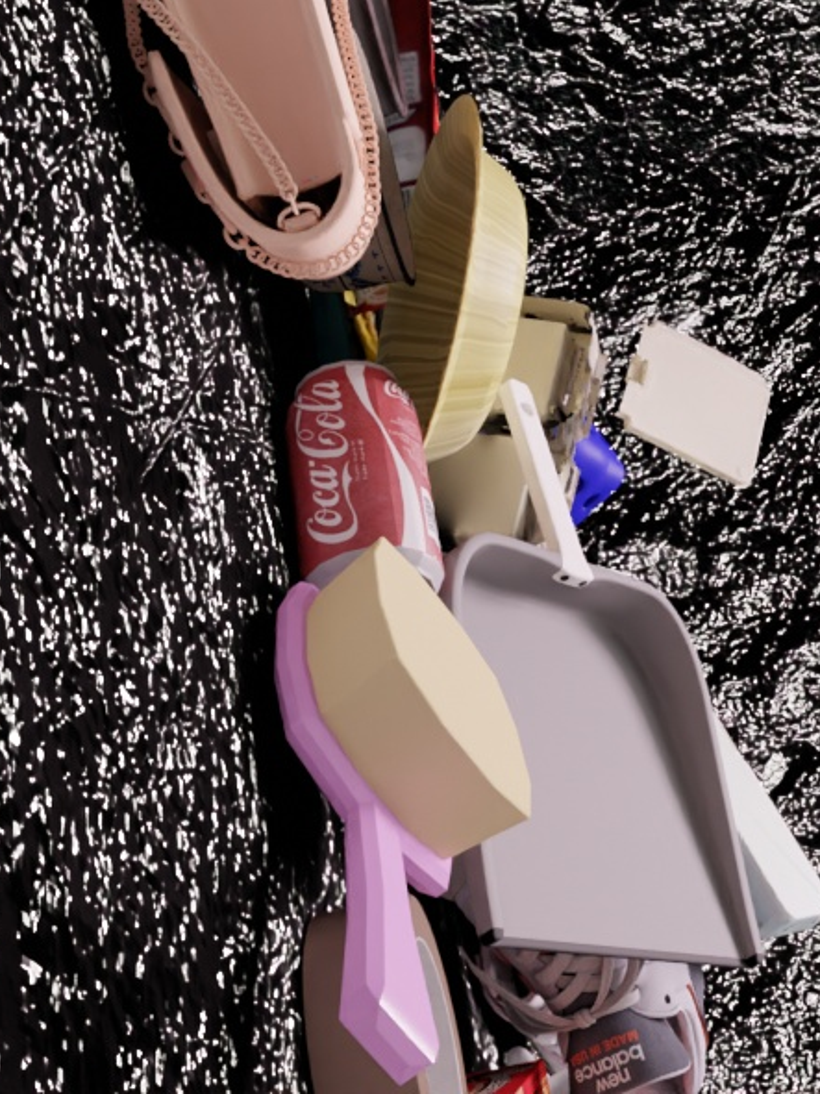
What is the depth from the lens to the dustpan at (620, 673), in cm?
70.6
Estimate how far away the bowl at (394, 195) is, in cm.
73.4
